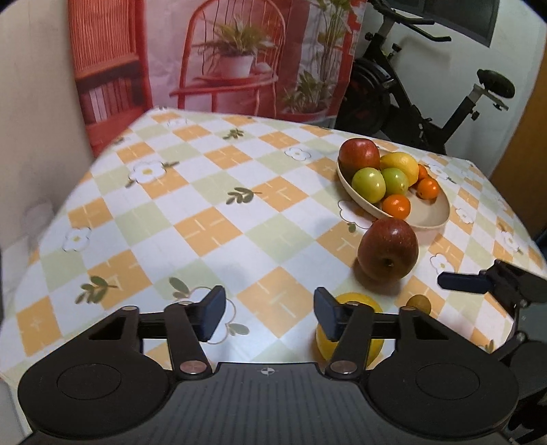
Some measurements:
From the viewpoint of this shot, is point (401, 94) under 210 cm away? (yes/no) yes
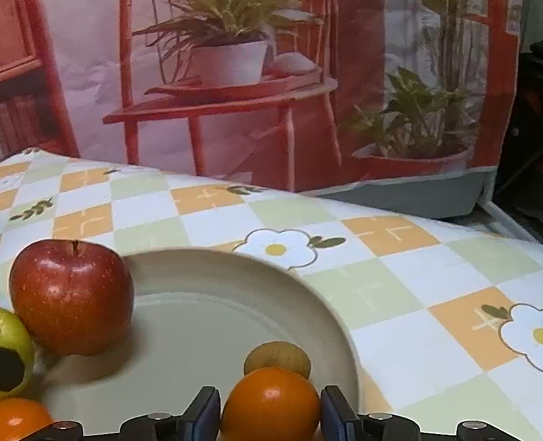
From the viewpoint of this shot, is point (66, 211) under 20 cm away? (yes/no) no
